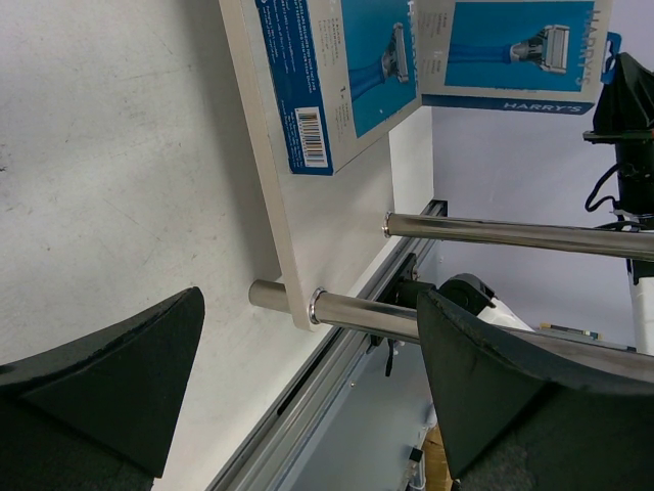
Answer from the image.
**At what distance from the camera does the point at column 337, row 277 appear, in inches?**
That's 13.9 in.

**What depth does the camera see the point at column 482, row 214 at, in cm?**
Maybe 86.8 cm.

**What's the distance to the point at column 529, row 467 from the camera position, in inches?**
I'd estimate 2.7 in.

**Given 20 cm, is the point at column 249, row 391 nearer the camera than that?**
no

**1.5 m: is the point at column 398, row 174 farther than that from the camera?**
no

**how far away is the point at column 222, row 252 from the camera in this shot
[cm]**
The camera is 31.8 cm from the point at column 222, row 252.

